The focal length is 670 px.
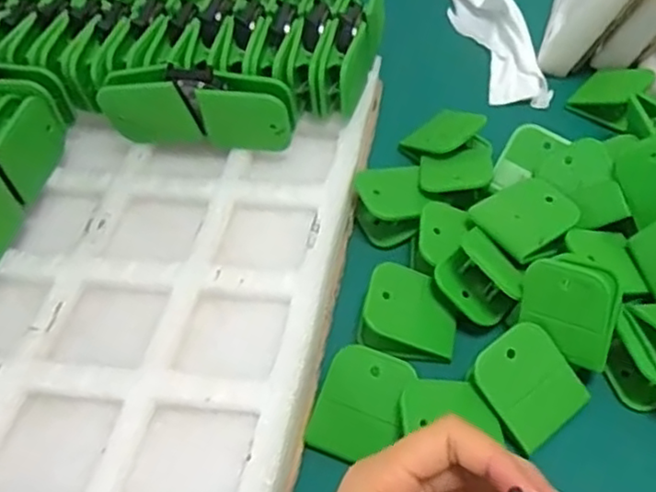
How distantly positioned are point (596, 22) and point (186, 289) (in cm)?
33.3

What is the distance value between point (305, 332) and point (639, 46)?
32.9 centimetres

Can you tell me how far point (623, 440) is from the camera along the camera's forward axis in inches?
13.04

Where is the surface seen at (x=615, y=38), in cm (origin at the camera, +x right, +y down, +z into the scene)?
(21.5, -15.5, 47.0)

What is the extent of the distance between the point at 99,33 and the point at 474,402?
34.0cm

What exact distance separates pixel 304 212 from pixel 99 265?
12.0 centimetres

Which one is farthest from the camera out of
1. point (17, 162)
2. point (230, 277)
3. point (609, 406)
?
point (17, 162)

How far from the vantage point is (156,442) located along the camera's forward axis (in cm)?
34.7

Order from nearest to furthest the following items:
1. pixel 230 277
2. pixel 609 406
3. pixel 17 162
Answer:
1. pixel 609 406
2. pixel 230 277
3. pixel 17 162

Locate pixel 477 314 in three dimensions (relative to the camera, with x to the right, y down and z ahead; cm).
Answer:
(8.5, 3.8, 36.9)

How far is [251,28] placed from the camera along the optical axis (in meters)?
0.456

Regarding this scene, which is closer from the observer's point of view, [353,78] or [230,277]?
[230,277]

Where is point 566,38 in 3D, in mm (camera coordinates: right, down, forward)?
(183, -159, 487)

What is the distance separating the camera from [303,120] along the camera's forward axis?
1.521 ft

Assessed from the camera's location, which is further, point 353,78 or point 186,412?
point 353,78

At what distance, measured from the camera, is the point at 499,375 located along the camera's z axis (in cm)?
33.6

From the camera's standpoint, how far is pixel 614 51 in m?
0.481

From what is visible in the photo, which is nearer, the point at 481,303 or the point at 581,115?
the point at 481,303

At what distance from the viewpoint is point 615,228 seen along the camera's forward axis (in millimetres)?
390

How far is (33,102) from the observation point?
17.26 inches

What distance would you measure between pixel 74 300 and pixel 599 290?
0.941ft

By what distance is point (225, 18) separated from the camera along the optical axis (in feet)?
1.510

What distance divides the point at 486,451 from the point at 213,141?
0.929 feet
